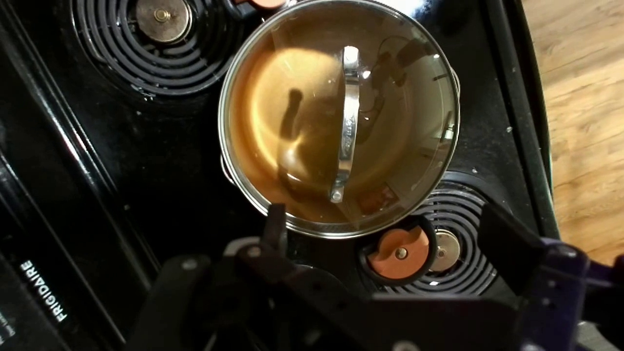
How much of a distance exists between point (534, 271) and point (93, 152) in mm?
510

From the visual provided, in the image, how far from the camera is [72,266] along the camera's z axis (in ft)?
1.342

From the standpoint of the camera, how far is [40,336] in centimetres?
37.7

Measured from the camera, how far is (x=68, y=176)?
1.468ft

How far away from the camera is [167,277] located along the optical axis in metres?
0.101

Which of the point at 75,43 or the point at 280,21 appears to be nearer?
the point at 280,21

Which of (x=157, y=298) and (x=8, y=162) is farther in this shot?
(x=8, y=162)

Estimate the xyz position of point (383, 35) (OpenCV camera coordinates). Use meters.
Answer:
(0.075, -0.152, 0.388)

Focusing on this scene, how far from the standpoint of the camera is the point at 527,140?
486 mm

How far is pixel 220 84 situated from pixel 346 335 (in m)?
0.428

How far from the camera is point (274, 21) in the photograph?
1.054ft

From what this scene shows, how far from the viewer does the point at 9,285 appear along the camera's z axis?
0.364m

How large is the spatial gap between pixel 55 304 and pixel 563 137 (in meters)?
1.729

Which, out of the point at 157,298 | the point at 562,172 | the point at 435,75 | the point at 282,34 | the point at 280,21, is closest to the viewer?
the point at 157,298

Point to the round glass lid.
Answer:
(312, 112)

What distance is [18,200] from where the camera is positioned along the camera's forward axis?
0.392 meters

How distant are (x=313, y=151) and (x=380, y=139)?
91 mm

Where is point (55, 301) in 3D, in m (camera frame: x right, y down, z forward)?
(-0.283, 0.136, 0.391)
